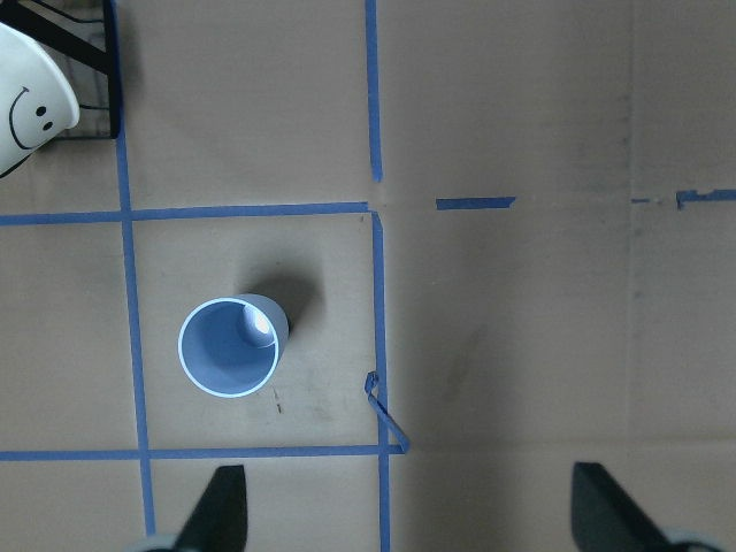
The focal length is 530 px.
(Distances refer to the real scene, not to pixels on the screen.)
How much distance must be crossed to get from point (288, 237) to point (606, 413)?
352mm

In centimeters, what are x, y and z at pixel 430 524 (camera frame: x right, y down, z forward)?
(5.8, 25.1, 53.4)

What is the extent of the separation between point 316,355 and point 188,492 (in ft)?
0.638

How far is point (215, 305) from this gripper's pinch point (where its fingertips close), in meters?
0.315

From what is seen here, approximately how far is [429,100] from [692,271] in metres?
0.295

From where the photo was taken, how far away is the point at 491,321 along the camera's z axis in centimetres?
51.0

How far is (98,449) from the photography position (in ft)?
1.752

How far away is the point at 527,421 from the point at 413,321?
14.9 centimetres

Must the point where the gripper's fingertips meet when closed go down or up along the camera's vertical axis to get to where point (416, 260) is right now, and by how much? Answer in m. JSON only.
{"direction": "up", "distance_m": 0.072}

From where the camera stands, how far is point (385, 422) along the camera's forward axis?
20.48 inches

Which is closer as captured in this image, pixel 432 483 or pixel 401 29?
pixel 401 29

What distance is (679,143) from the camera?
48.6 centimetres

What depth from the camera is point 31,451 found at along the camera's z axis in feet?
1.757

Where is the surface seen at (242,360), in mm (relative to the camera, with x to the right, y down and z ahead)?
(-120, 78, 488)

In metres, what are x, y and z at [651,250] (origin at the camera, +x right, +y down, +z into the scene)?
(0.261, -0.024, 0.498)

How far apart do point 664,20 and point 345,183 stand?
321 millimetres

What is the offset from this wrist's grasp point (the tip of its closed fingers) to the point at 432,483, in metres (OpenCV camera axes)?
(0.048, 0.149, 0.369)

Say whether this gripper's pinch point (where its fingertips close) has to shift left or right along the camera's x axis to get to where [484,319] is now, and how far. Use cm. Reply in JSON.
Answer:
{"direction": "right", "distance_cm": 9.5}

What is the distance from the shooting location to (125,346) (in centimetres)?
52.2

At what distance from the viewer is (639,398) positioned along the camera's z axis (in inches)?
20.24

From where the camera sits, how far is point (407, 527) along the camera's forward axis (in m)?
0.535

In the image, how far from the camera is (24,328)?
52.1 centimetres

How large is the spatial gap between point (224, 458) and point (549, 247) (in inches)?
14.90

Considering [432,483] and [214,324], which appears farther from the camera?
[432,483]
